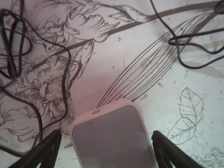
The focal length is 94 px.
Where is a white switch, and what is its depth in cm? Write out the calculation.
Position in the image: (110, 138)
Edges: (76, 156), (146, 130)
Size in pixels = sqrt((146 - 76)^2 + (156 - 130)^2) = 75 px
Physical size: about 6.8 cm
Distance = focal length * physical size / size in pixels = 94 * 6.8 / 75 = 8.5 cm
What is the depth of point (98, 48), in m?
0.107
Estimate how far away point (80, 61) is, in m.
0.107
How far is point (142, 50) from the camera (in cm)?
10.8
